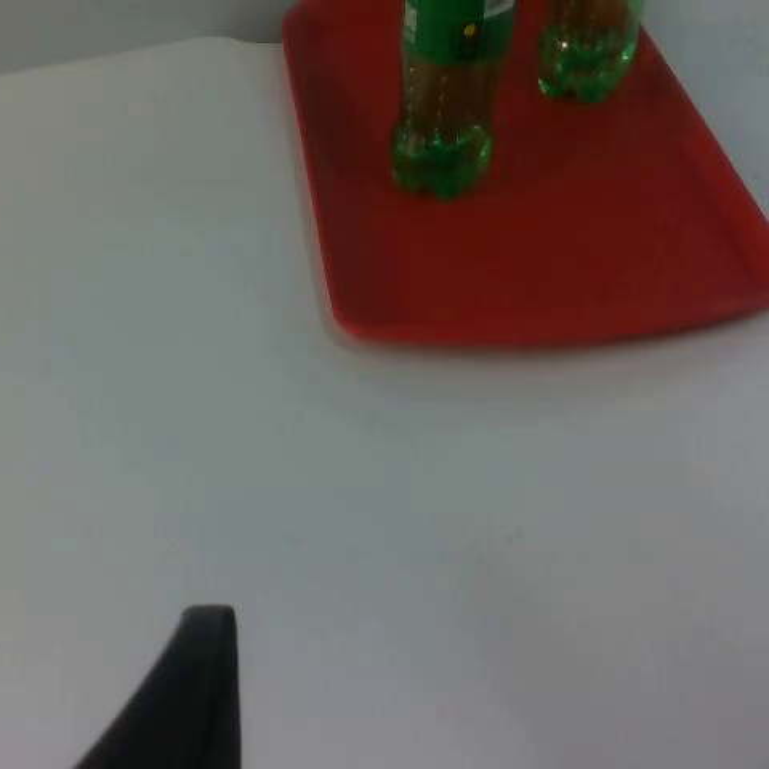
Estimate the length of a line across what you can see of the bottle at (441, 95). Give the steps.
True size ~ 5.2 cm
Opposite edges: (402, 91), (491, 100)
Apparent size = sqrt((491 - 402)**2 + (100 - 91)**2) = 89 px
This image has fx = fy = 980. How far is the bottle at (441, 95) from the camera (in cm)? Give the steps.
Depth = focal length * true size / apparent size = 980 * 5.2 / 89 = 57.3 cm
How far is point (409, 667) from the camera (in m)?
0.419
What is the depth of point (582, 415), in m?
0.502
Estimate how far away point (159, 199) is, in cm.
62.6
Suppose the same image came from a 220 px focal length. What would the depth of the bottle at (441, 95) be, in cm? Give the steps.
Depth = focal length * true size / apparent size = 220 * 5.2 / 89 = 12.9 cm
